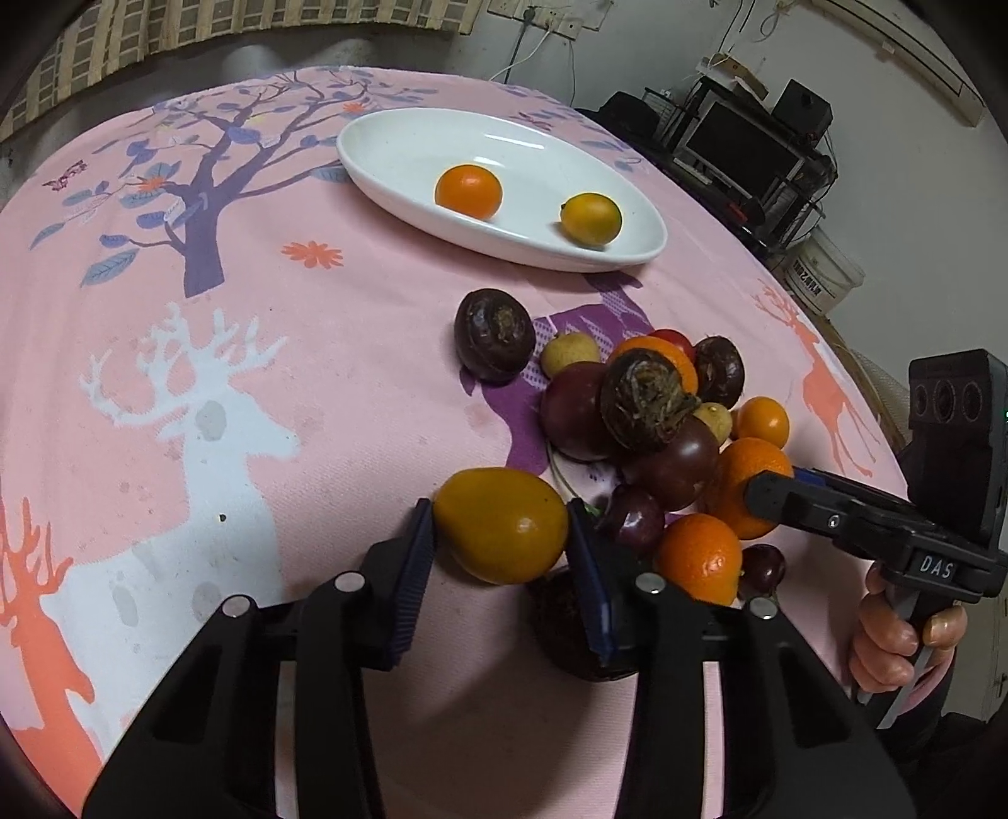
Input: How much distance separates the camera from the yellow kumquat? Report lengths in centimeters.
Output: 10.0
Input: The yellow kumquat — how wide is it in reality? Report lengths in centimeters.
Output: 3.8
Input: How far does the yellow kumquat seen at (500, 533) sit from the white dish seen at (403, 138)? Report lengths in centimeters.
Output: 32.0
